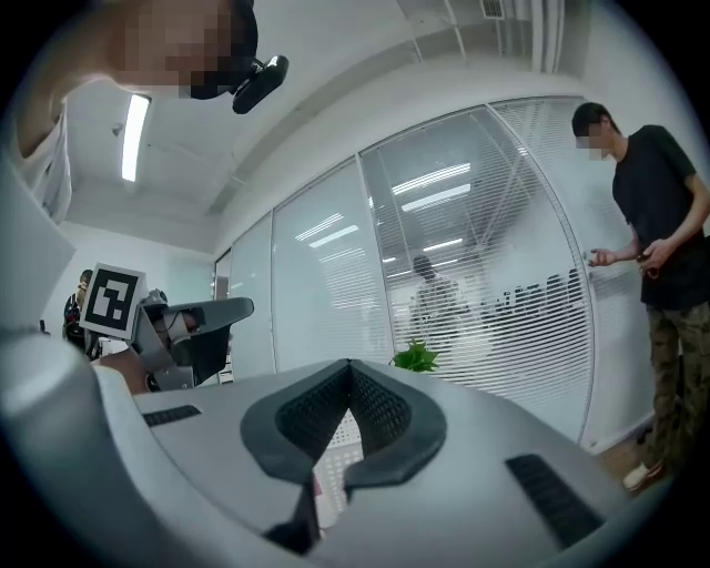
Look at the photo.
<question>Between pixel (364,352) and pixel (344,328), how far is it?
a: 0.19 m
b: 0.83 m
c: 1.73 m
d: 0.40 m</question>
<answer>a</answer>
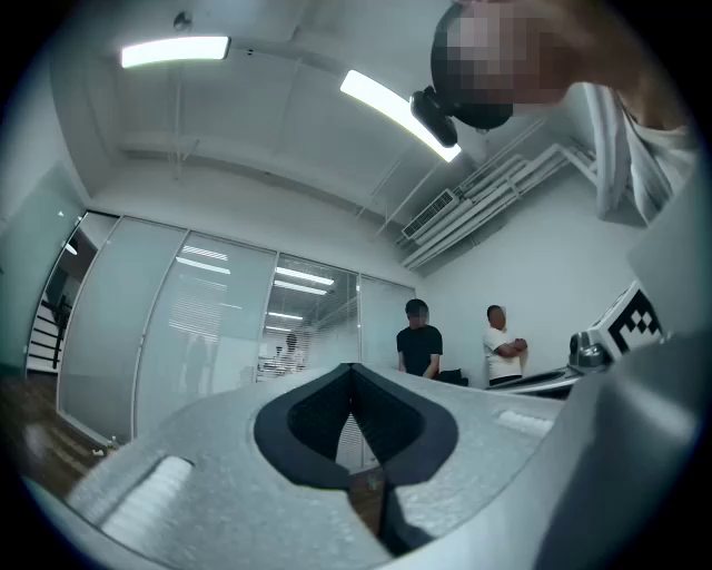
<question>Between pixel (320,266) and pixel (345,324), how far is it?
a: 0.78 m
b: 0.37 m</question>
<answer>a</answer>
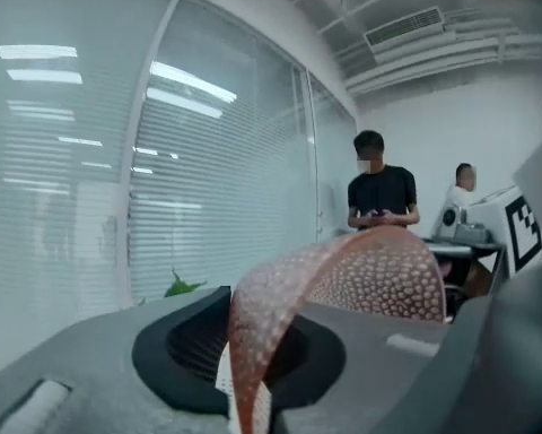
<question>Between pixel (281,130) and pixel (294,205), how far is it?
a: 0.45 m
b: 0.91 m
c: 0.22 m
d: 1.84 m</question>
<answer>a</answer>
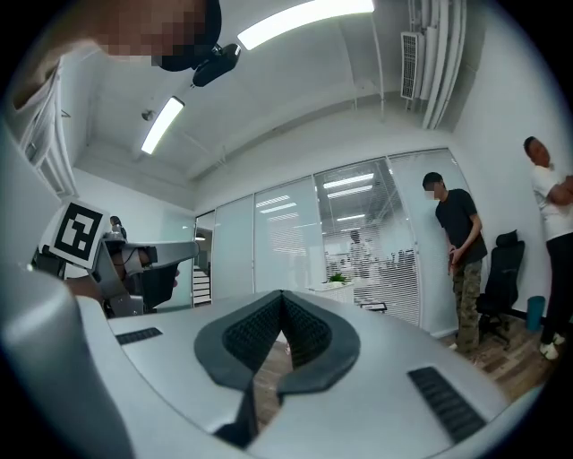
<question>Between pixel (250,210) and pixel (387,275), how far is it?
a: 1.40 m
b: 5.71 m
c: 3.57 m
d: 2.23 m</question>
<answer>d</answer>
